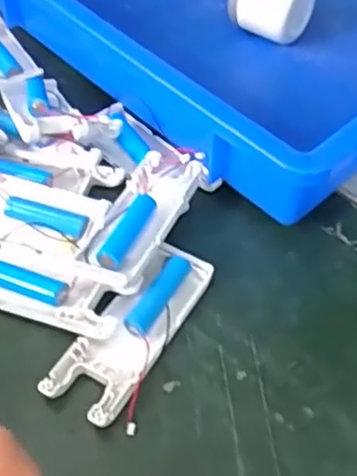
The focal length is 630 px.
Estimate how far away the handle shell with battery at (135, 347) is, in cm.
33.8
